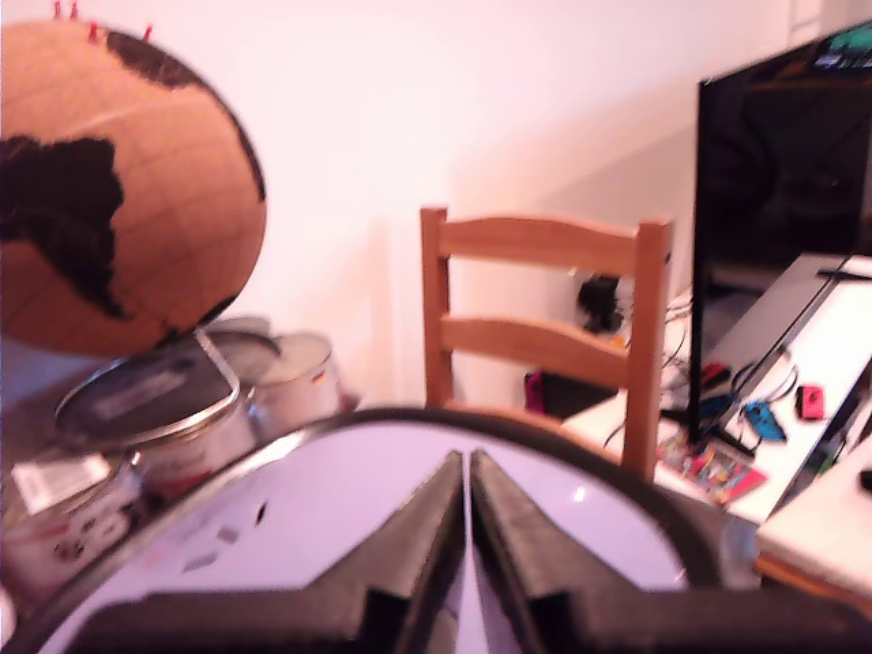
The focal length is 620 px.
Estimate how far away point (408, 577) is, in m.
0.082
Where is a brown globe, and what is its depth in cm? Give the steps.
Position in the image: (134, 198)
Opposite edges: (132, 37), (132, 353)
Apparent size = 353 - 37 = 316 px
True size ≈ 21.7 cm
Distance = focal length × true size / apparent size = 620 × 21.7 / 316 = 42.6 cm
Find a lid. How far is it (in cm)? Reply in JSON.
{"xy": [158, 394], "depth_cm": 53.9}
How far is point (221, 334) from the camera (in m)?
0.625
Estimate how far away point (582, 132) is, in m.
1.125
